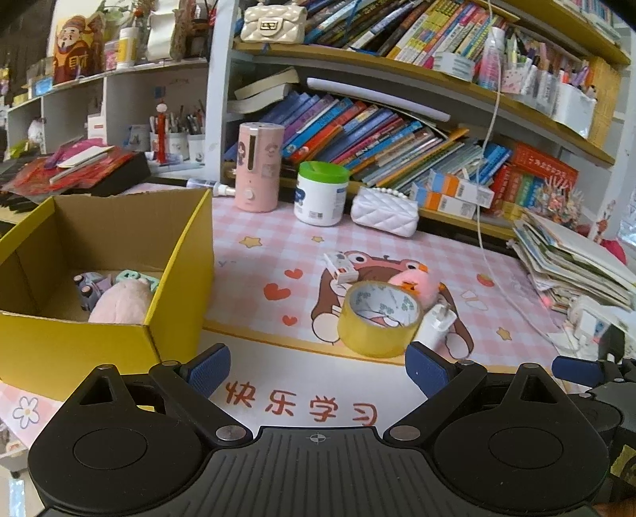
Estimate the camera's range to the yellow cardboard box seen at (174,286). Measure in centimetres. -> Approximately 19.4 cm.
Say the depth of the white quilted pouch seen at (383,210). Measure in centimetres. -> Approximately 52.0 cm.
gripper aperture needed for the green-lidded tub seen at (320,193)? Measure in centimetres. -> Approximately 9.2 cm.
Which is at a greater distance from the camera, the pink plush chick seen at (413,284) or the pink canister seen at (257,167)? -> The pink canister.
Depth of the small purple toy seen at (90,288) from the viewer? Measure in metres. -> Approximately 0.249 m.
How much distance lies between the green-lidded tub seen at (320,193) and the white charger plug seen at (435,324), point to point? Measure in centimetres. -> Approximately 30.7 cm.
